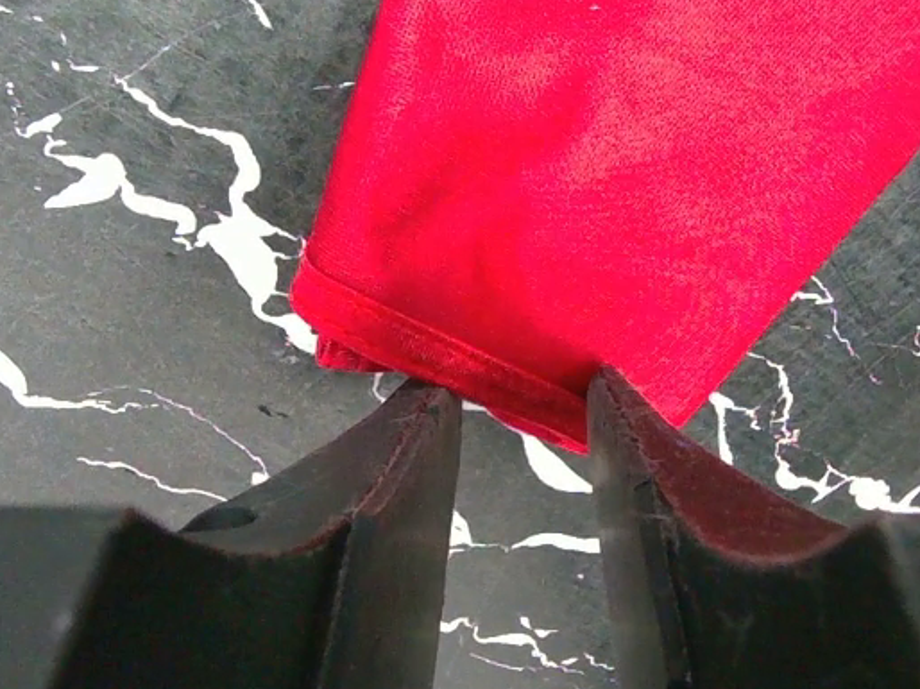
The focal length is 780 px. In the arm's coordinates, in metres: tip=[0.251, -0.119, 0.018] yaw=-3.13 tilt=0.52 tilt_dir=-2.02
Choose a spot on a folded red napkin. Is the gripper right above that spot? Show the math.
Folded red napkin: at (648, 115)
Spot straight below the gripper: (521, 374)
Error right in the image ~ 0.022 m
Error up in the image ~ 0.051 m
Image right, in the arm's axes = (cos(yaw), sin(yaw)) = (cos(-3.13), sin(-3.13)) = (-1.000, -0.012)
Image up, in the arm's axes = (-sin(yaw), cos(yaw)) = (0.012, -1.000)
Move = error right * image right + error up * image up = 0.022 * (-1.000, -0.012) + 0.051 * (0.012, -1.000) = (-0.021, -0.051) m
New position = tip + move = (0.251, -0.119) + (-0.021, -0.051) = (0.230, -0.170) m
Length of the move = sqrt((-0.021)**2 + (-0.051)**2) = 0.055 m
Lined up (within 0.02 m)? 0.055 >= 0.02, so no
